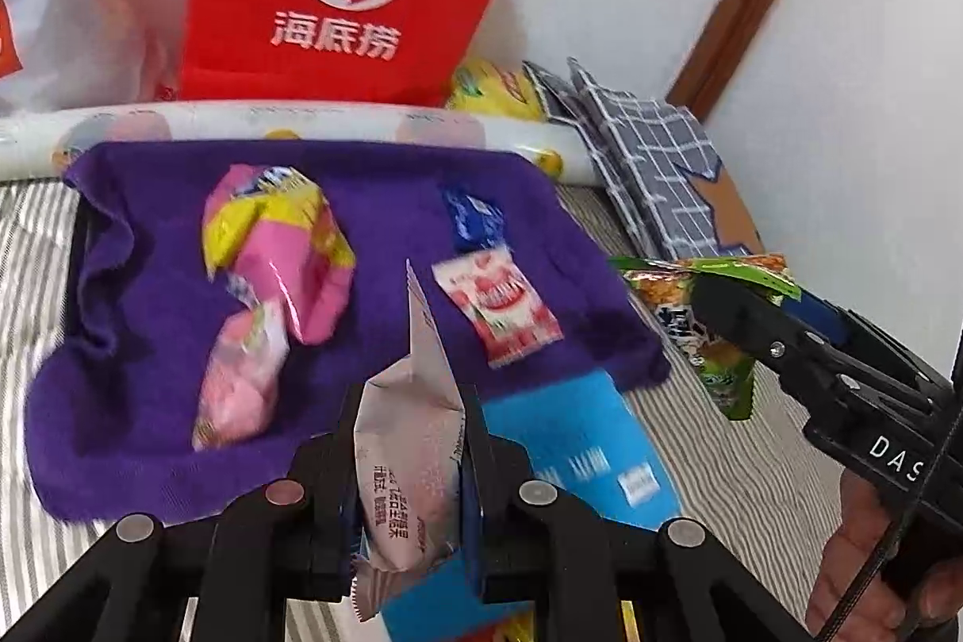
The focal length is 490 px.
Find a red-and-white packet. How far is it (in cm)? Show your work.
Location: (513, 324)
Endpoints: (468, 255), (530, 353)
Size in the image = sqrt((530 - 468)^2 + (353 - 255)^2) = 116 px
Actual size: about 7.4 cm
Distance from the camera = focal length * actual size / size in the image = 490 * 7.4 / 116 = 31.3 cm
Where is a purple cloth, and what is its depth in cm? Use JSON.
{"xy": [113, 402], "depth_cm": 18.3}
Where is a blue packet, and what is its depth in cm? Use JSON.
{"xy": [478, 220], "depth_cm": 34.6}
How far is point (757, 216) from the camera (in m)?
0.584
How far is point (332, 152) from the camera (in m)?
0.329
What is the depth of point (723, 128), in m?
0.622
